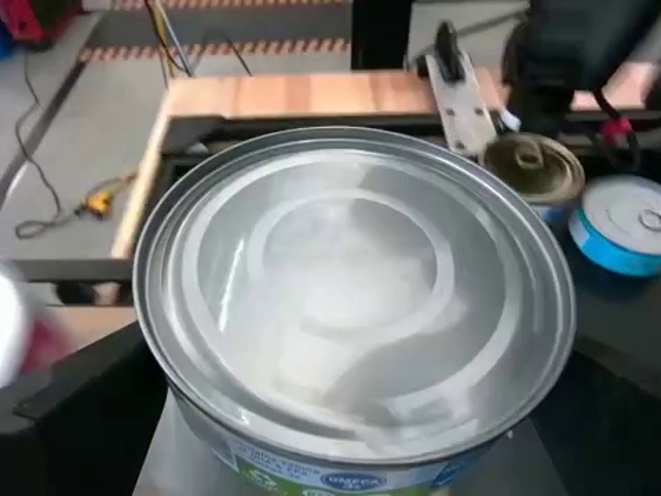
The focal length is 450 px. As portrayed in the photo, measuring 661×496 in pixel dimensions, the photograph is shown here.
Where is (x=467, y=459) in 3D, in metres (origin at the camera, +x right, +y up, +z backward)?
(0.023, -0.035, -0.075)

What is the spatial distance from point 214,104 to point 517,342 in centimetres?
51.4

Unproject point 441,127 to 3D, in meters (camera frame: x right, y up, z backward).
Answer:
(0.114, 0.125, -0.472)

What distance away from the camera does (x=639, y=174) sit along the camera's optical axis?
44.4 cm

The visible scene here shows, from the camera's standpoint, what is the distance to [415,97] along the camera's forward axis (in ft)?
1.729

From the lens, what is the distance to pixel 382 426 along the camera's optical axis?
0.236 feet

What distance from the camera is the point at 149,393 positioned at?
8.7cm

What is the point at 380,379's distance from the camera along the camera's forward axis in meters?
0.077

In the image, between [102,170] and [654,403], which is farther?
[102,170]

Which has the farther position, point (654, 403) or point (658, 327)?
point (658, 327)

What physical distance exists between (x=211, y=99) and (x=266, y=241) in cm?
49.3

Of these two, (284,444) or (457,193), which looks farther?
(457,193)

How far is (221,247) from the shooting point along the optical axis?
0.295 ft

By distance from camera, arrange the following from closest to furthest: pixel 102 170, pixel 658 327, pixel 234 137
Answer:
pixel 658 327 → pixel 234 137 → pixel 102 170

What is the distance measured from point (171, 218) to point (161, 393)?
0.038 metres

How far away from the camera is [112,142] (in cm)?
176.1

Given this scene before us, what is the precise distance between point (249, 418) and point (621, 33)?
0.366 metres

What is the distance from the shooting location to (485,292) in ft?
0.286

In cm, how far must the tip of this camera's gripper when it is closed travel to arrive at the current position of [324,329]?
2.9

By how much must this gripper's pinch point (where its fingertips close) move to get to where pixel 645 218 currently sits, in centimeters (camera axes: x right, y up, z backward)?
(25.3, 4.4, -26.8)

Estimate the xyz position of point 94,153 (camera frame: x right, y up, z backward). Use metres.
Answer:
(-0.946, 0.377, -1.723)

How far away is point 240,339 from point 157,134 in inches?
18.10

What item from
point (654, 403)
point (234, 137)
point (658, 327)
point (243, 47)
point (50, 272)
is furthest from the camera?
point (243, 47)

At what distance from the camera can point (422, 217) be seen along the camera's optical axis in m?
0.099

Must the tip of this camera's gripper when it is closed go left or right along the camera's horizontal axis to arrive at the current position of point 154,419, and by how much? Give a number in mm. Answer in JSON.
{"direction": "left", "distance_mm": 40}

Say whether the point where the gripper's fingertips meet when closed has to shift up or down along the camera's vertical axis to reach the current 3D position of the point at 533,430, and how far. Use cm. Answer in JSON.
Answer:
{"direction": "down", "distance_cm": 10.4}

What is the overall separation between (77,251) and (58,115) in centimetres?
82.5
